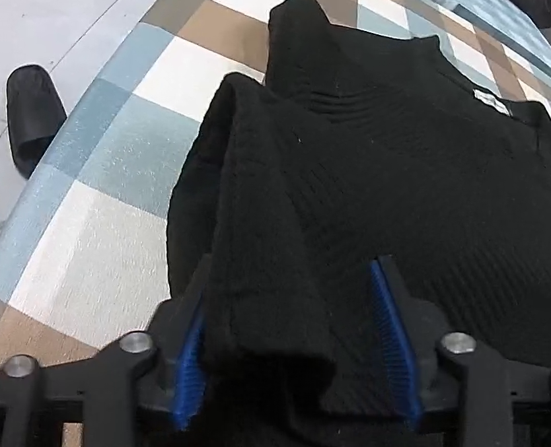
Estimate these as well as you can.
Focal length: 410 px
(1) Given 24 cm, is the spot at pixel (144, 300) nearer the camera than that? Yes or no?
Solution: yes
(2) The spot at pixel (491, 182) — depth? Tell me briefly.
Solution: It's about 26.6 cm away.
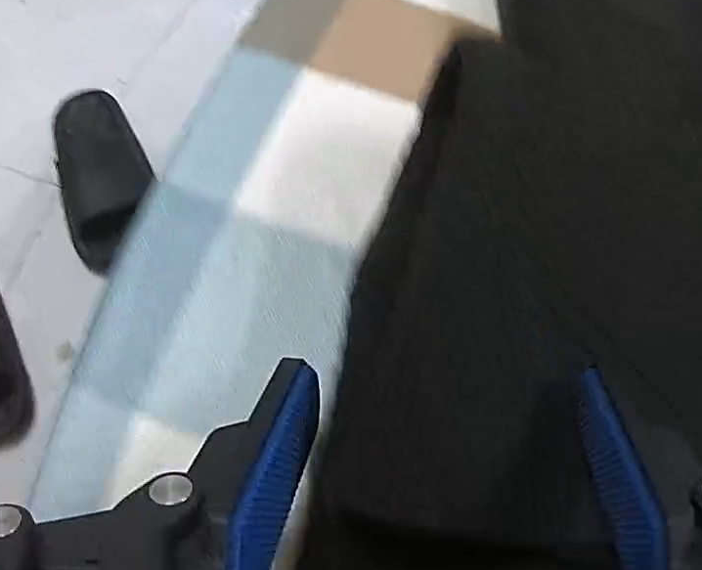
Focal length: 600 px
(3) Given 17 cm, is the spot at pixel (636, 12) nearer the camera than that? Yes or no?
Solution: no
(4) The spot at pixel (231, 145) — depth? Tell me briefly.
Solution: It's about 19.0 cm away.
